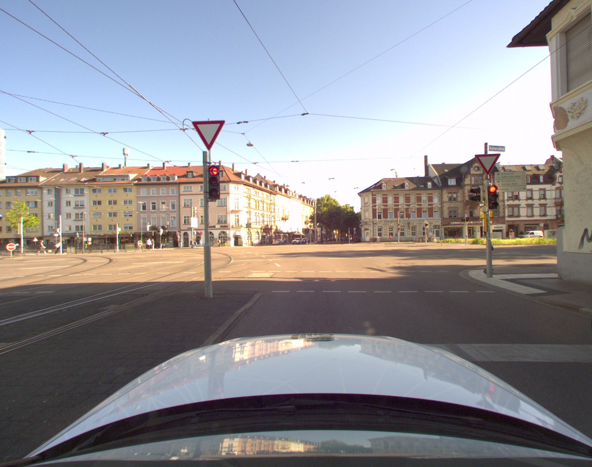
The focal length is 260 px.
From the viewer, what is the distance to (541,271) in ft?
29.2

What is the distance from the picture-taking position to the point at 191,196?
59.5 m

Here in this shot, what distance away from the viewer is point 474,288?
23.0ft

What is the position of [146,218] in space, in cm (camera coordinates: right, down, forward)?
(-3338, -341, 6026)

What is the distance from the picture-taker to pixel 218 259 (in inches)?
695

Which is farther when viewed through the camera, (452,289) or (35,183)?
(35,183)

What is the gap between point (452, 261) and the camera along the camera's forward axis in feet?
45.3

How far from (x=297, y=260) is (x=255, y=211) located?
52.2m

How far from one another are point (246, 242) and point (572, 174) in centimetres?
5776

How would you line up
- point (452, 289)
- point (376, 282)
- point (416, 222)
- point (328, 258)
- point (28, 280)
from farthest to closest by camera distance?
point (416, 222) > point (328, 258) > point (28, 280) > point (376, 282) > point (452, 289)

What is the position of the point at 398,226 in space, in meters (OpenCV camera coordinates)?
(20.57, -1.38, 51.39)

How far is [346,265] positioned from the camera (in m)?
12.7

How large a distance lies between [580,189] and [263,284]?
9.18 m

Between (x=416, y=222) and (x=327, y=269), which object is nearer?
(x=327, y=269)

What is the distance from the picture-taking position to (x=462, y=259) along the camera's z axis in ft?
47.5

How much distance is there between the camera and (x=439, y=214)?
55.8 meters

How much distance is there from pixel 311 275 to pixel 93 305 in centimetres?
629

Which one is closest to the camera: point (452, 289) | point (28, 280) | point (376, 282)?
point (452, 289)

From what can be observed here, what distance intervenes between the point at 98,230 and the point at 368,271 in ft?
229

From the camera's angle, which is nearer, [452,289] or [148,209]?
[452,289]

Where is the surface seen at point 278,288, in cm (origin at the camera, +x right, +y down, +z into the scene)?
(-49, 155, 750)

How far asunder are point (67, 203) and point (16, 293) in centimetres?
6981

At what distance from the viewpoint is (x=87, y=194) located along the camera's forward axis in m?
61.0
